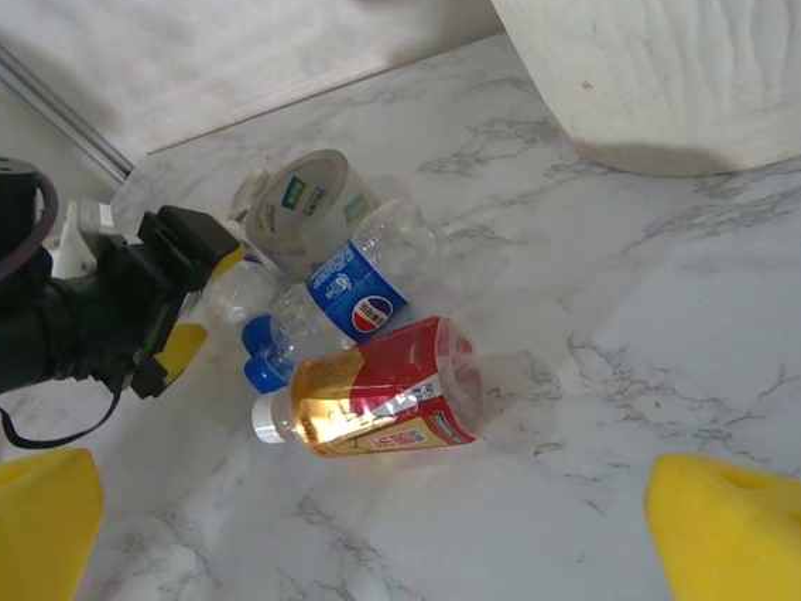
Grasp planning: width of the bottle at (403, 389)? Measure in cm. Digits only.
5.5
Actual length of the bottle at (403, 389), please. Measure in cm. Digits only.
13.3
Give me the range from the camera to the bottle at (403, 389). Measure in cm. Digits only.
26.4
